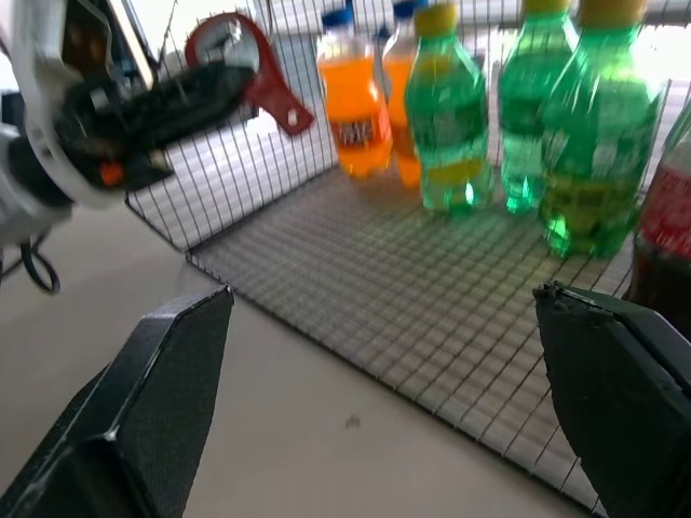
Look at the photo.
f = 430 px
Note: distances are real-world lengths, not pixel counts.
**Question:** How far apart, point to point, are point x=99, y=196 and point x=390, y=369?
**Answer:** 7.6 in

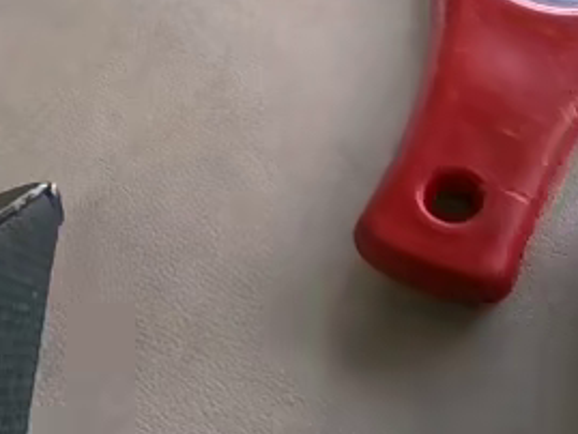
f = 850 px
**Question:** How far apart, point to point, are point x=267, y=145 and the opener seen at x=551, y=24?
**Answer:** 1.6 in

